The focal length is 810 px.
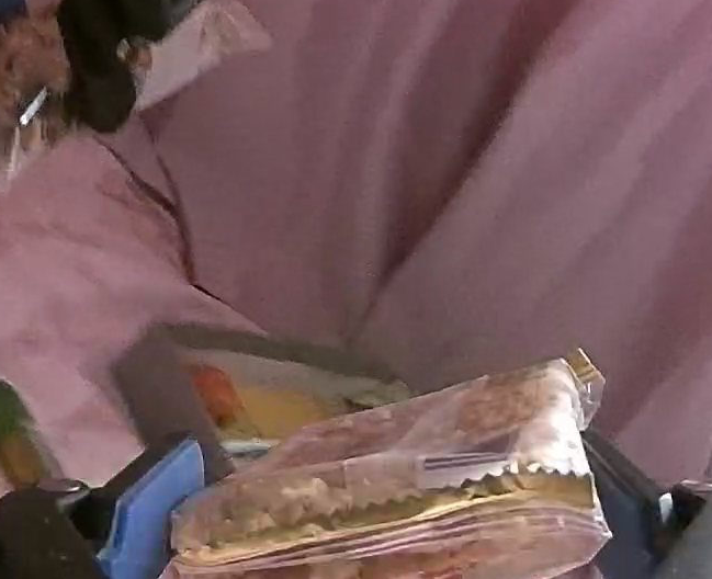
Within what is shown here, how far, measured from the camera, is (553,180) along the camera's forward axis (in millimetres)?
594

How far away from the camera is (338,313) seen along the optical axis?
629mm

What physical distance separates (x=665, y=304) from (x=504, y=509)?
0.555 m

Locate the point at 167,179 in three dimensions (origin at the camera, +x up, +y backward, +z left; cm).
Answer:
(7.3, -54.1, 12.7)

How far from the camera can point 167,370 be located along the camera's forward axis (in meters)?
0.359

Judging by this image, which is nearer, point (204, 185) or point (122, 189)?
point (122, 189)

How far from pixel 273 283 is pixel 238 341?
0.491 ft

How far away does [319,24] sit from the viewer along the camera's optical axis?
537mm

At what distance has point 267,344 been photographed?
45.1cm

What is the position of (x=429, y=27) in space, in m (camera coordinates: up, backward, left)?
(0.183, -0.556, -0.051)

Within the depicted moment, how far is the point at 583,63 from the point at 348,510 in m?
0.494

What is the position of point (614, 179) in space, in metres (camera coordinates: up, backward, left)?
(0.084, -0.609, -0.199)

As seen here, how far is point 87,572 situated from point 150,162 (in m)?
0.478

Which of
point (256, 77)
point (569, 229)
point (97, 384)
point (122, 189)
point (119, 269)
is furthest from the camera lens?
point (569, 229)

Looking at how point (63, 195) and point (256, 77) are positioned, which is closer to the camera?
point (63, 195)

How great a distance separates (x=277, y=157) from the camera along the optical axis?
0.578 metres

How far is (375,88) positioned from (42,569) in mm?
526

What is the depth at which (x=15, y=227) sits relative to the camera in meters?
0.362

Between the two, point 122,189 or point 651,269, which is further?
point 651,269

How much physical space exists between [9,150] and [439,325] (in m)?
0.463

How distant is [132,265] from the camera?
0.426 m

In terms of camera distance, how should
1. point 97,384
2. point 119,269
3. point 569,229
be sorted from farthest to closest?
1. point 569,229
2. point 119,269
3. point 97,384

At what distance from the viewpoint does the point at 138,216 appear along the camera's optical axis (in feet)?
1.573
